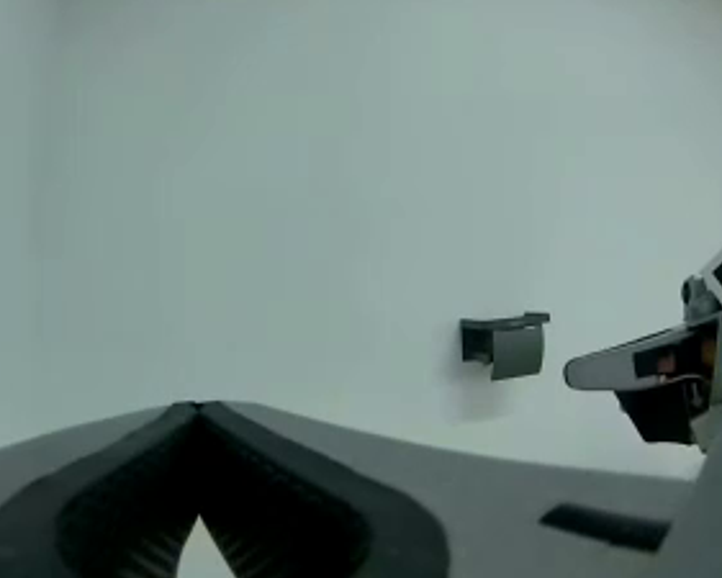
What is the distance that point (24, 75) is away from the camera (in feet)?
2.036

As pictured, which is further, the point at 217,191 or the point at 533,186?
the point at 533,186

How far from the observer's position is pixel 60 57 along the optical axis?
2.562 ft

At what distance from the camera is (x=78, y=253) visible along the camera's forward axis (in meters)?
0.792

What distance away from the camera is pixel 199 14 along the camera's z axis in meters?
0.897

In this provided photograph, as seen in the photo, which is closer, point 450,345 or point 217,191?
point 217,191

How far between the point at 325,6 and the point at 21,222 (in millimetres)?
1057

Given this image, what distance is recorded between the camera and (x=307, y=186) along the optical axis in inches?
37.14

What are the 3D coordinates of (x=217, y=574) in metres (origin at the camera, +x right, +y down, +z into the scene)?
(-0.286, 0.730, 0.855)

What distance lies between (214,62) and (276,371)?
836 millimetres

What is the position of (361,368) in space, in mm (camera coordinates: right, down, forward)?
(4, 185, 955)

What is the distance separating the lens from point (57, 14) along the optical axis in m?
0.750

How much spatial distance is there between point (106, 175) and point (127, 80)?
0.300 m

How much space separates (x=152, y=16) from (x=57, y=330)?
97.6 cm

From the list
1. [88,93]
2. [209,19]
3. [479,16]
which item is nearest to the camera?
[88,93]

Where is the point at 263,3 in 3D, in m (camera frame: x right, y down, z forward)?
(-0.223, -0.837, 0.945)

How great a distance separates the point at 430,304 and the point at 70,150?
1028mm

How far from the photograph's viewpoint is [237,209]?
0.899 meters

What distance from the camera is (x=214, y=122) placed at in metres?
0.894

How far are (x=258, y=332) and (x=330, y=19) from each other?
902 mm

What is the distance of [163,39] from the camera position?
2.842 feet

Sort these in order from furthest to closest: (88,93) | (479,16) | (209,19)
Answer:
(479,16), (209,19), (88,93)

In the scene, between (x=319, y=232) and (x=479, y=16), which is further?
(x=479, y=16)
